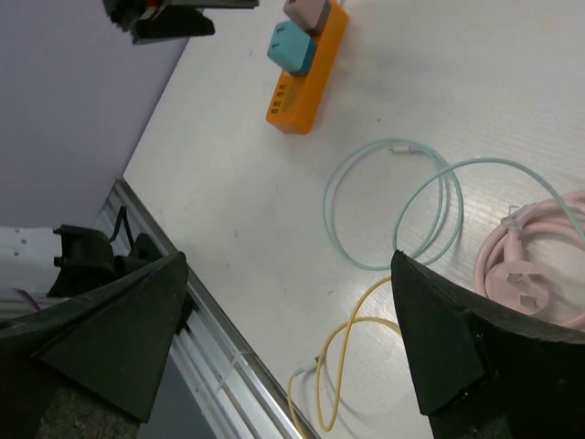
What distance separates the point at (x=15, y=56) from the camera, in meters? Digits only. 0.549
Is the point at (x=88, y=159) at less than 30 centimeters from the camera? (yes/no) no
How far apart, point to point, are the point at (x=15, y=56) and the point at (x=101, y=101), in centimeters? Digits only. 13.2
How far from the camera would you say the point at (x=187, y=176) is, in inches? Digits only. 22.5
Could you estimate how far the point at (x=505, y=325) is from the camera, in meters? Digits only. 0.075
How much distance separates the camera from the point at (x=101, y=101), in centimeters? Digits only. 64.9
